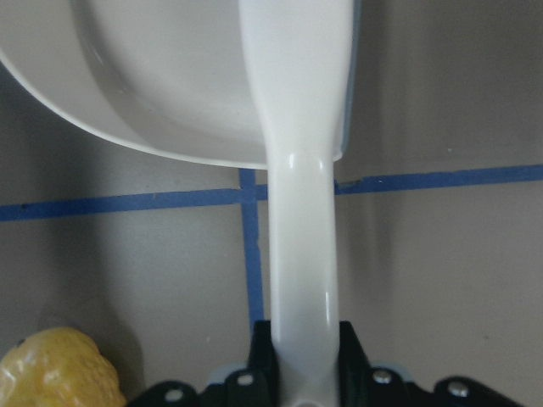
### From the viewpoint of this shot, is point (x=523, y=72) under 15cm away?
no

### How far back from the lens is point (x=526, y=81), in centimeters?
23.2cm

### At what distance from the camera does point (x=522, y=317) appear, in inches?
10.2in

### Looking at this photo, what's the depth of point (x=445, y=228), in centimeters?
24.7cm

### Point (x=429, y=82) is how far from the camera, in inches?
9.1in

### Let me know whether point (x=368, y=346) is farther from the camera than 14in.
no

